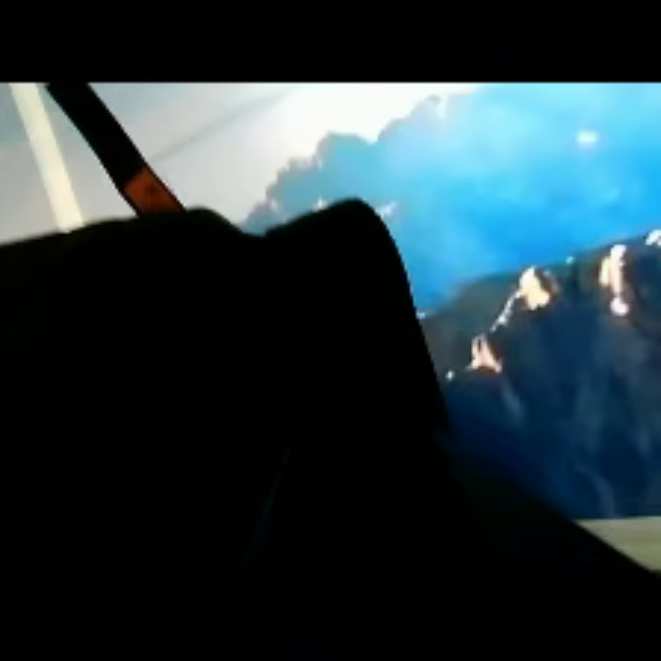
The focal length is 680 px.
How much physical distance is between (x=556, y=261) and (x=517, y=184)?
0.036 meters

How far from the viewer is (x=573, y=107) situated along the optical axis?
0.884 ft

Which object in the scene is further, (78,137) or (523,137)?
(78,137)

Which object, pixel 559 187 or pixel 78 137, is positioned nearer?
pixel 559 187

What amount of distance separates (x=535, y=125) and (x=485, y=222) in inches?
1.68

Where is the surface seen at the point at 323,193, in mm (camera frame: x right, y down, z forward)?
(17, -83, 325)

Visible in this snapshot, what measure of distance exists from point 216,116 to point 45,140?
120mm

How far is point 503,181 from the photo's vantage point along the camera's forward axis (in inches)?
11.31

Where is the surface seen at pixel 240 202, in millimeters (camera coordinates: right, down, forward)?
(-25, -84, 347)

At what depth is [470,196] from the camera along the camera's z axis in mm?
294

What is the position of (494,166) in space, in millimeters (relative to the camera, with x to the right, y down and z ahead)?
(88, -85, 288)

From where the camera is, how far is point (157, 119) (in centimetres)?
36.2

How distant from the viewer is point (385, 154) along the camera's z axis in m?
0.308

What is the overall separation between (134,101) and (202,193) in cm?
6.6

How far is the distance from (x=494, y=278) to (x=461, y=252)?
0.061 ft

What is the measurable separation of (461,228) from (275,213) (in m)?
0.093

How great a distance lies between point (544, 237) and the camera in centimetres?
28.4

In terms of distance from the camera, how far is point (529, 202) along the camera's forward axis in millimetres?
284

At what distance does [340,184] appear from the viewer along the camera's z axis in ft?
1.051

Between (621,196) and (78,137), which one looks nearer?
(621,196)

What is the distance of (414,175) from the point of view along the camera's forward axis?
304 mm
